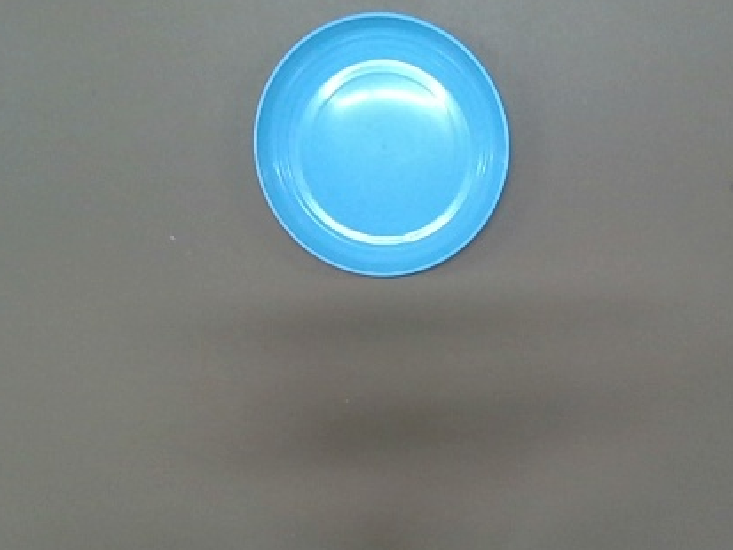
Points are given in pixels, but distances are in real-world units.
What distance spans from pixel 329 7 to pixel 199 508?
0.455 m

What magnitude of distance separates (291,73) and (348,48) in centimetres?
4.7

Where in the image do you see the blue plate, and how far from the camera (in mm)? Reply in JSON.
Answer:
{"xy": [380, 146], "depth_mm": 563}

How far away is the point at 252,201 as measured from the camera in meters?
0.589

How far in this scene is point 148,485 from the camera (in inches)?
25.59

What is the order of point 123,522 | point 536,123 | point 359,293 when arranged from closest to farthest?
point 536,123, point 359,293, point 123,522

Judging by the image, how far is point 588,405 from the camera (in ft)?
1.952

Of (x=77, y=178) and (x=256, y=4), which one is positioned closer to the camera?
(x=256, y=4)

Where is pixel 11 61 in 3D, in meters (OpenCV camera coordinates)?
(-0.276, -0.165, 0.585)

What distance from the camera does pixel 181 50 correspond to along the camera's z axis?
0.571m

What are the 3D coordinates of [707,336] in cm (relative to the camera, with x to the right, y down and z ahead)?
(29.9, 5.3, 57.3)

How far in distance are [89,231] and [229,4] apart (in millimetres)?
218

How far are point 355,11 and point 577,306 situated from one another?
297 mm

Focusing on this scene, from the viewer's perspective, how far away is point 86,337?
2.054 feet

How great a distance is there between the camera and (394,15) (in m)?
0.528

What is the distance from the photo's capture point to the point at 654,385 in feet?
1.921

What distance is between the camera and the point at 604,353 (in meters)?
0.585

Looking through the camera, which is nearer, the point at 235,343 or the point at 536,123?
the point at 536,123
